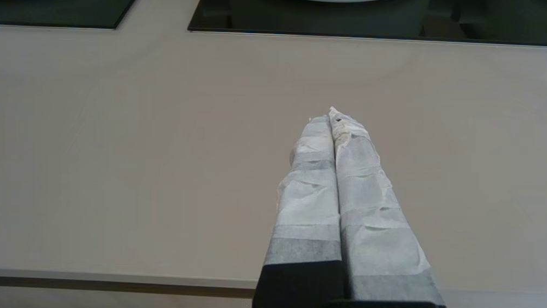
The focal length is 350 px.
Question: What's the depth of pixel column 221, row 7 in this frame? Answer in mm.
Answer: 405 mm

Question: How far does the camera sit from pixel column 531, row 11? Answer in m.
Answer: 0.366 m

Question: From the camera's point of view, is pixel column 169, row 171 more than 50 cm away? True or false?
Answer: False

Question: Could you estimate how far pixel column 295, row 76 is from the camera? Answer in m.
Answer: 0.336 m

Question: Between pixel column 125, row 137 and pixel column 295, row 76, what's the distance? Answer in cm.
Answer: 16.2 cm

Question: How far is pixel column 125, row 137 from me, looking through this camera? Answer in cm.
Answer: 30.9 cm

